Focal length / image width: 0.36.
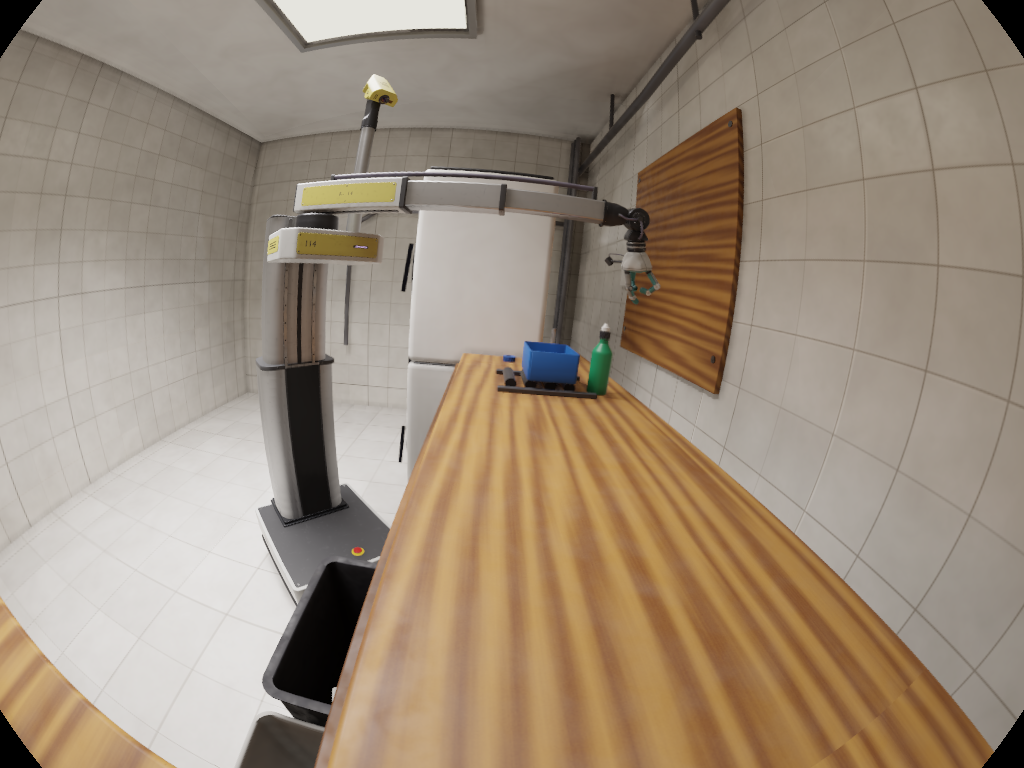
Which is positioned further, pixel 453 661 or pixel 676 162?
pixel 676 162

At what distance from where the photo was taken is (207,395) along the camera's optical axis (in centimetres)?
256.0

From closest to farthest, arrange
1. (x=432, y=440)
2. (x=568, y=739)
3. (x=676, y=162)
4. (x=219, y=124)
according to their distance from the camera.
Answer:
(x=568, y=739)
(x=432, y=440)
(x=676, y=162)
(x=219, y=124)

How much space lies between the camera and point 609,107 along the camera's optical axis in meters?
2.09

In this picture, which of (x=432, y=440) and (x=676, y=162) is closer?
(x=432, y=440)

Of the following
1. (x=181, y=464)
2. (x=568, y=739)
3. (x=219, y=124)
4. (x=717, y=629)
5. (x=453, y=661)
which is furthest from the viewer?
(x=219, y=124)

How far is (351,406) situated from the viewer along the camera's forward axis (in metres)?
3.30

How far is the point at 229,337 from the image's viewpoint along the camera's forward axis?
9.334ft

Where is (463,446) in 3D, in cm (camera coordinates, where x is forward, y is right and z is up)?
(67.3, -9.1, -11.7)

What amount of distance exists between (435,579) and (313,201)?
105.3cm

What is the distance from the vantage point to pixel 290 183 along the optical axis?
2.75m

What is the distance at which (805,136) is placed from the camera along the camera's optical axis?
59.8 centimetres

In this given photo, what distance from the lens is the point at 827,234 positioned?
60.4 cm

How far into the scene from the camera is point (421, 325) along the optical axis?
1553 mm

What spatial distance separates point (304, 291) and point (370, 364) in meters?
2.26

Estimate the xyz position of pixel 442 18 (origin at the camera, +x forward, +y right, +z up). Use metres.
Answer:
(1.197, -0.361, 1.901)

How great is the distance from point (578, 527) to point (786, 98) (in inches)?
49.94

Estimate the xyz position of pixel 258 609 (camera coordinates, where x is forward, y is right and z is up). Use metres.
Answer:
(0.989, -0.986, -0.877)

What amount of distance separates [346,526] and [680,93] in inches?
96.22

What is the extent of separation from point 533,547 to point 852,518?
0.71m

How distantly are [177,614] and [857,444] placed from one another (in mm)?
2194

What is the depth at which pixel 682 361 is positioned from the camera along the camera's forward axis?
1.32m

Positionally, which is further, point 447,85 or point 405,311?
point 405,311
